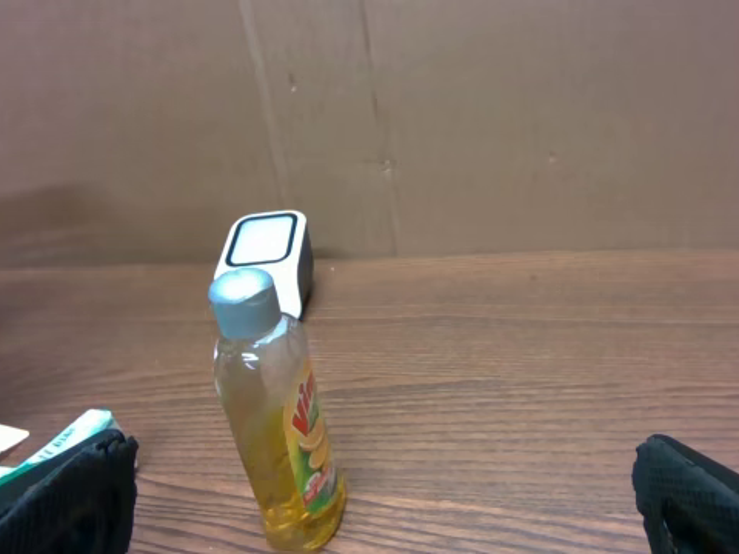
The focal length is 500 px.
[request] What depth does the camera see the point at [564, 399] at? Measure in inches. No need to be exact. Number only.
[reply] 14
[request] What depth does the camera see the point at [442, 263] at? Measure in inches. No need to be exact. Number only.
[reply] 24
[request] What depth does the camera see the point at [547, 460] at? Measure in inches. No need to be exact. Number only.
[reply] 12
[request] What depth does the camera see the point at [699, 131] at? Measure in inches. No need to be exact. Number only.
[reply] 20
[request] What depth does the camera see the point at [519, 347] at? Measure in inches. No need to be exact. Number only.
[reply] 17
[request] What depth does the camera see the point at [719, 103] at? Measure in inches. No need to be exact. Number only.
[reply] 19
